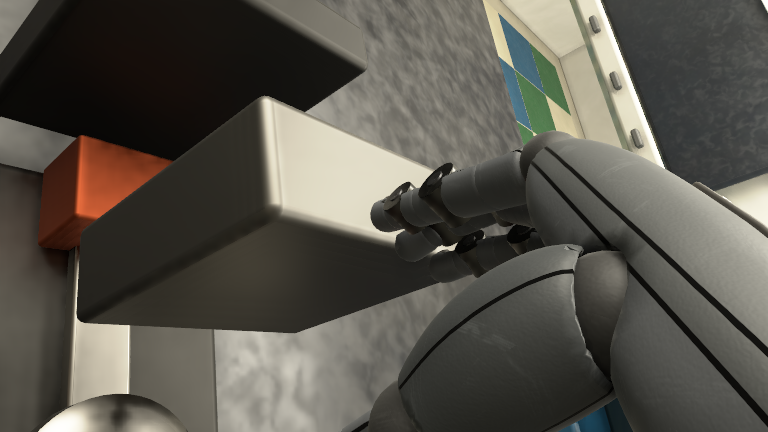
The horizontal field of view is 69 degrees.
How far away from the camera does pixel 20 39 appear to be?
0.350 m

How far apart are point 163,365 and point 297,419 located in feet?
0.634

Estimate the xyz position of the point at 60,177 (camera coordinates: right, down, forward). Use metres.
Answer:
(-0.215, -0.026, 0.370)

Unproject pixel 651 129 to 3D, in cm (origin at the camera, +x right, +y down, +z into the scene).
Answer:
(109.0, -35.3, 226.3)

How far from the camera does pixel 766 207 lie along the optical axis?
2016 millimetres

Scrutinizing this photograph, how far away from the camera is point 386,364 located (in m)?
0.697

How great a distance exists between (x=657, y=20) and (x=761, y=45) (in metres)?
0.412

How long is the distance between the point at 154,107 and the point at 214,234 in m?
0.240

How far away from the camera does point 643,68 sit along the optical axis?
2.313 meters

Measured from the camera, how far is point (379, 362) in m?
0.688

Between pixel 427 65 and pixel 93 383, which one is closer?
pixel 93 383

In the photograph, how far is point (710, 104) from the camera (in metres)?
2.120

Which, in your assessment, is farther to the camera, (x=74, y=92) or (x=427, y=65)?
(x=427, y=65)

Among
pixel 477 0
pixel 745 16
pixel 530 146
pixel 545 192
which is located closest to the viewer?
pixel 545 192

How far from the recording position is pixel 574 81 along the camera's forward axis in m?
5.718

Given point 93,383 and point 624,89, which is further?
point 624,89

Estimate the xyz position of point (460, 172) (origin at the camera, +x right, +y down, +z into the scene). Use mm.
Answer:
(20, -11, 142)

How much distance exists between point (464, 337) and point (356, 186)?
0.144 m

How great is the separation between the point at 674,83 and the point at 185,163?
2.406 meters

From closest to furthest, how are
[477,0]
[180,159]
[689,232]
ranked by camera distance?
[689,232] → [180,159] → [477,0]

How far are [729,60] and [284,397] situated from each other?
87.91 inches

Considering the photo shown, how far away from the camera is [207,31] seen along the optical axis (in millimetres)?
338

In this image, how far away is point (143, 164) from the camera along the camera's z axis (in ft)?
1.282
